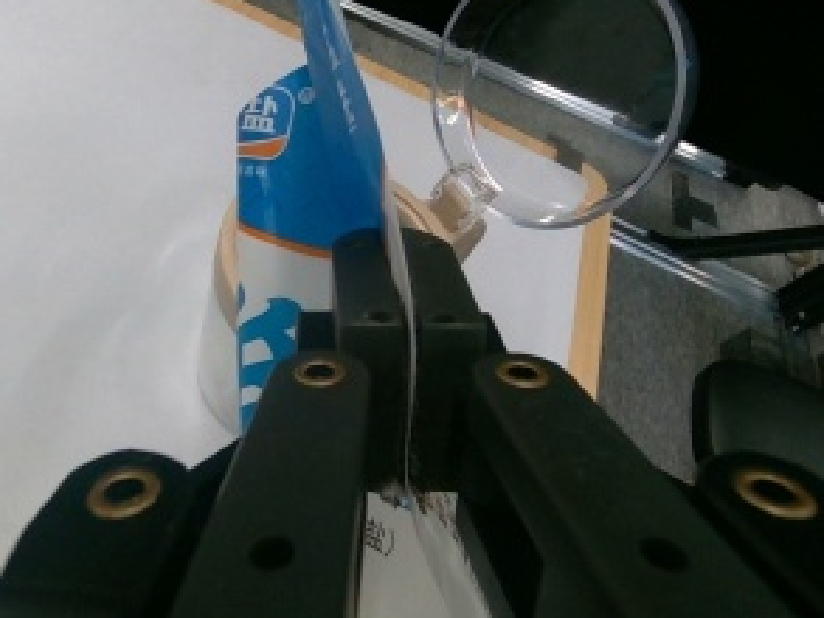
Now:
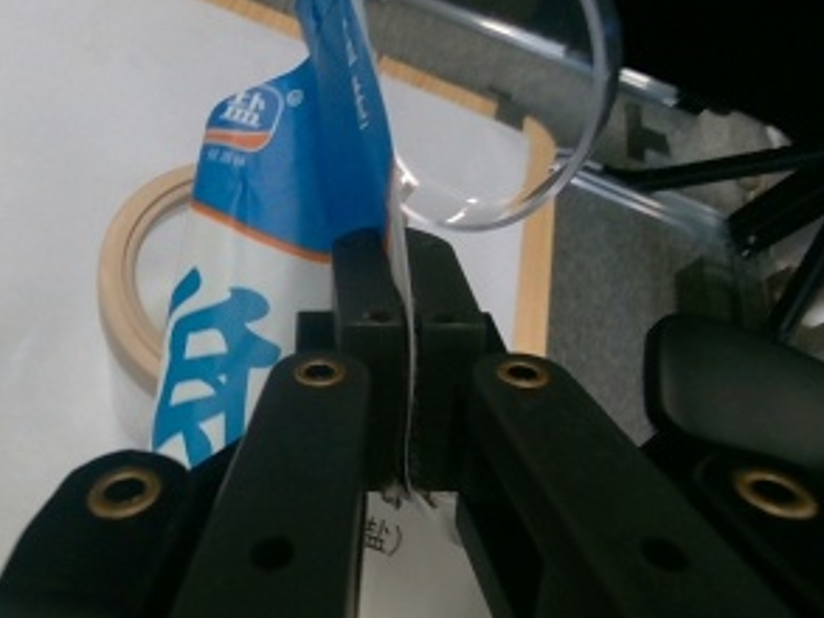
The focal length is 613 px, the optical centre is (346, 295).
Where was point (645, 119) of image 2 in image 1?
[692, 189]
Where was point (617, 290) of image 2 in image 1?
[659, 356]
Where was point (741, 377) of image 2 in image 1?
[793, 427]
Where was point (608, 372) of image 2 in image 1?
[648, 437]
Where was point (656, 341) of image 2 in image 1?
[704, 387]
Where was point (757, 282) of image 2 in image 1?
[808, 358]
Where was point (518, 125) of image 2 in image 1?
[577, 168]
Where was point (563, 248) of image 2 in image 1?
[606, 309]
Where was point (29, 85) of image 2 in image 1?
[141, 100]
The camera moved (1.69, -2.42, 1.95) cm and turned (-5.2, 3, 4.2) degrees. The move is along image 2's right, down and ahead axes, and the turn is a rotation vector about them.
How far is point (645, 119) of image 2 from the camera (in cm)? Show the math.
Same point in image 1: (692, 189)
Lens distortion: small
Corrected for the turn = (692, 189) rotated by (5.2, -3, -4.2) degrees = (647, 110)
Shift in y = 110 - 119 = -9 px, too small to triangulate
Estimated depth ≈ 147.9 cm
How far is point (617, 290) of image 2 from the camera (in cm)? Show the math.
Same point in image 1: (659, 356)
Lens distortion: small
Corrected for the turn = (659, 356) rotated by (5.2, -3, -4.2) degrees = (620, 278)
Shift in y = 278 - 290 = -12 px
Pixels from centre = 278 - 295 = -17 px
Depth = (focal length · move down - pixels from centre · move ahead) / shift = (613 · (-2.42) - (-17) · 1.95) / (-12) = (-1483.46 - (-33.15)) / (-12) = -1450.31 / (-12) = 120.9 cm
